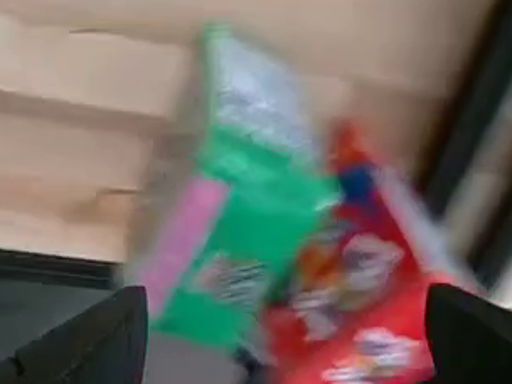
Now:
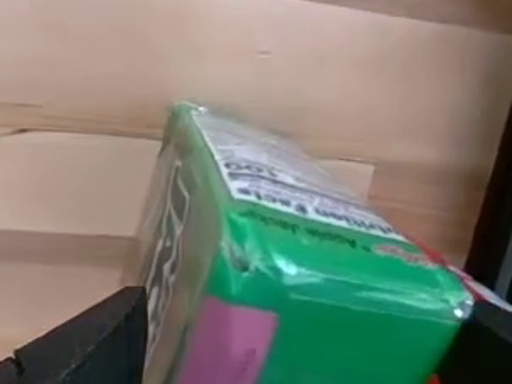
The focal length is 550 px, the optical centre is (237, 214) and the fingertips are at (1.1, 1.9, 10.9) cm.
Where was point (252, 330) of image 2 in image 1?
[213, 193]
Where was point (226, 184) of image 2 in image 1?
[216, 105]
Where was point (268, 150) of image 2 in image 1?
[259, 78]
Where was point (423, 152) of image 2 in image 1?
[393, 74]
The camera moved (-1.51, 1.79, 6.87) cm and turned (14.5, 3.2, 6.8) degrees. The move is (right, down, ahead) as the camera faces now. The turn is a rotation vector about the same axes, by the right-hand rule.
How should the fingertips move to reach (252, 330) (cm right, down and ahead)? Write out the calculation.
Same point in image 1: (213, 193)
Lens distortion: small
Corrected for the turn = (213, 193) rotated by (-14.5, -3.2, -6.8) degrees = (187, 339)
Parallax in x = 187 - 252 = -65 px
Pixels from centre = 187 - 237 = -50 px
Depth = (focal length * move right - pixels from centre * move ahead) / parallax = (550 * (-1.51) - (-50) * 6.87) / (-65) = (-830.5 - (-343.5)) / (-65) = -487 / (-65) = 7.5 cm
Right of the camera = (x - centre x) * depth / focal length = (252 - 237) * 7.5 / 550 = 0.2 cm
Down from the camera = (y - centre y) * depth / focal length = (330 - 214) * 7.5 / 550 = 1.6 cm
Offset = (right, down, depth) - fingertips = (0.2, 1.6, 7.5) - (1.1, 1.9, 10.9) = (-0.9, -0.3, -3.4) cm
Between the fingers? maybe
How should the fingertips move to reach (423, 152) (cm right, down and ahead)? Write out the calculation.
Same point in image 1: (393, 74)
Lens distortion: small
Corrected for the turn = (393, 74) rotated by (-14.5, -3.2, -6.8) degrees = (347, 202)
Parallax in x = 347 - 423 = -76 px
Pixels from centre = 347 - 237 = 110 px
Depth = (focal length * move right - pixels from centre * move ahead) / parallax = (550 * (-1.51) - 110 * 6.87) / (-76) = (-830.5 - 755.7) / (-76) = -1586.2 / (-76) = 20.9 cm
Right of the camera = (x - centre x) * depth / focal length = (423 - 237) * 20.9 / 550 = 7.1 cm
Down from the camera = (y - centre y) * depth / focal length = (152 - 214) * 20.9 / 550 = -2.4 cm
Offset = (right, down, depth) - fingertips = (7.1, -2.4, 20.9) - (1.1, 1.9, 10.9) = (6.0, -4.3, 10.0) cm
Between the fingers? no
